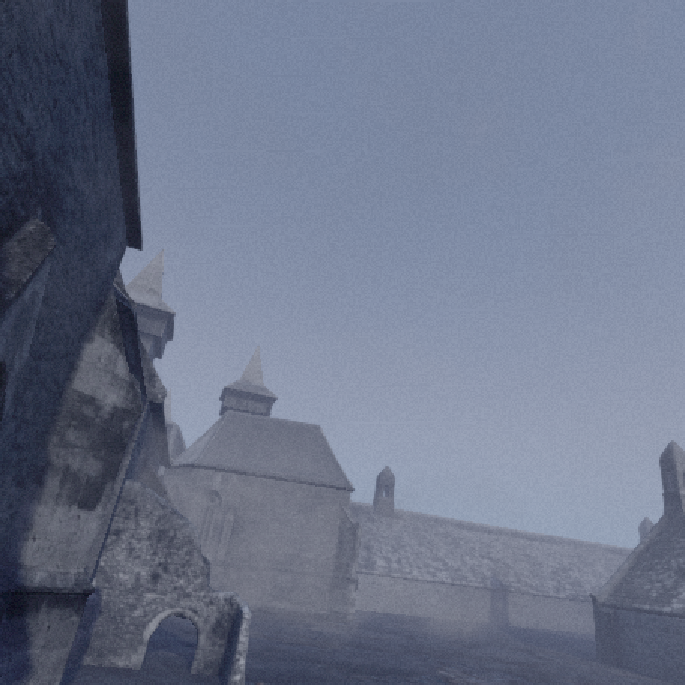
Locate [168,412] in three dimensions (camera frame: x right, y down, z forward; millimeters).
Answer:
(-20611, 8477, 59129)

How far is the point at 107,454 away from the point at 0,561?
5.85 feet

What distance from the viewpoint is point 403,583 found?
1613 inches

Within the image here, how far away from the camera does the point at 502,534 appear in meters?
51.9

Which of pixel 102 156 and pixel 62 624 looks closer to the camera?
pixel 102 156

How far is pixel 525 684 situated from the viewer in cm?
1684

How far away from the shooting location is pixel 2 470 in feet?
17.5

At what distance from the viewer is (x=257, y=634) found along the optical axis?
20.8 meters

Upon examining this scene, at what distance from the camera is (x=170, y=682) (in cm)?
1196

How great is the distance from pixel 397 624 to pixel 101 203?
1330 inches

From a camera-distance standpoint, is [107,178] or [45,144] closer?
[45,144]

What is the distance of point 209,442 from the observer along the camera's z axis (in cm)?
3263

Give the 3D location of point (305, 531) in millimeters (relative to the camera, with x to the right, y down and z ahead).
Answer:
(-2164, 11739, 29942)

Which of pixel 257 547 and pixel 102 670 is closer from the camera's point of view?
pixel 102 670

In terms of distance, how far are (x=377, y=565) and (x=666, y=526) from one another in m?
22.7

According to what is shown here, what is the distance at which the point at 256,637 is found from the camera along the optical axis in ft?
65.5

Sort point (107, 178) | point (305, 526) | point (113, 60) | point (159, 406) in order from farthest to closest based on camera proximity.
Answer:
1. point (305, 526)
2. point (159, 406)
3. point (107, 178)
4. point (113, 60)

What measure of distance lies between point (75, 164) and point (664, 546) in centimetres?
3360

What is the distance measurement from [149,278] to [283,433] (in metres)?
13.6

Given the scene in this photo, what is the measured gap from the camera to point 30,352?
5.25 meters

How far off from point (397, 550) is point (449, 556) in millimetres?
5563

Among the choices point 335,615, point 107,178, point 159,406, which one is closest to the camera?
point 107,178

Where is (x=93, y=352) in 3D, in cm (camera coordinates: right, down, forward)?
(-359, 15, 723)
